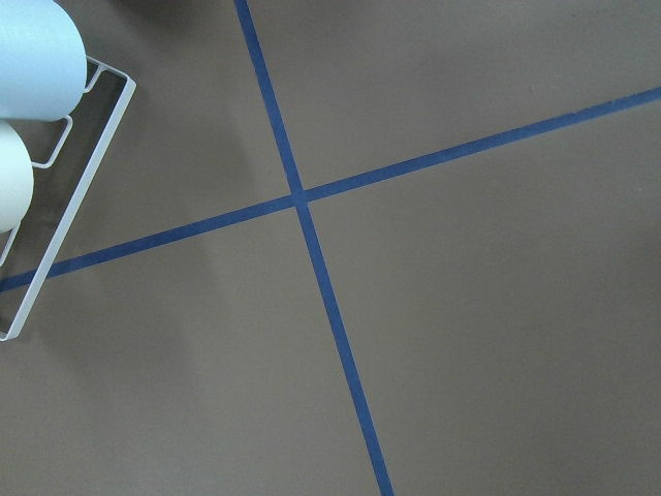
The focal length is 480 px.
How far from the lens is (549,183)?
389mm

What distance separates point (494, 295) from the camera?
1.269ft

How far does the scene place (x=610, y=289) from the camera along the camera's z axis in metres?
0.39

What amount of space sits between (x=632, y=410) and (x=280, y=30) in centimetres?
41.9

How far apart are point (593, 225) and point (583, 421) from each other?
0.16 m

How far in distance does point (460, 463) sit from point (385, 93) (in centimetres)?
30.3

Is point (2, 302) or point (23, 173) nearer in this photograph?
point (23, 173)

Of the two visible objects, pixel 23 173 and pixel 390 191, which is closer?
pixel 23 173

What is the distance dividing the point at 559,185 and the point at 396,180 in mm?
133

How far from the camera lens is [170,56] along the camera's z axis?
15.15 inches

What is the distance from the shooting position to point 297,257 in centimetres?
38.4

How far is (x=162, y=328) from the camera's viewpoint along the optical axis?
381 millimetres

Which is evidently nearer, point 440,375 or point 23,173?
point 23,173

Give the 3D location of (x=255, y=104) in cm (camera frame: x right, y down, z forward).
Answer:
(-6.0, -11.7, 38.5)

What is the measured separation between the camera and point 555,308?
387 millimetres

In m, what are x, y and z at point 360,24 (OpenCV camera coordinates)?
(0.024, -0.183, 0.388)

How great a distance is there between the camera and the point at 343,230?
38.5 centimetres

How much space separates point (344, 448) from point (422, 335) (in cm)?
11.0

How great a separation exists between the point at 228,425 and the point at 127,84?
0.916 feet

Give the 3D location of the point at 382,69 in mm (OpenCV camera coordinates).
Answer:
(42, -146, 388)

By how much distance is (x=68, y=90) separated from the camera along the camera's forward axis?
0.29 m
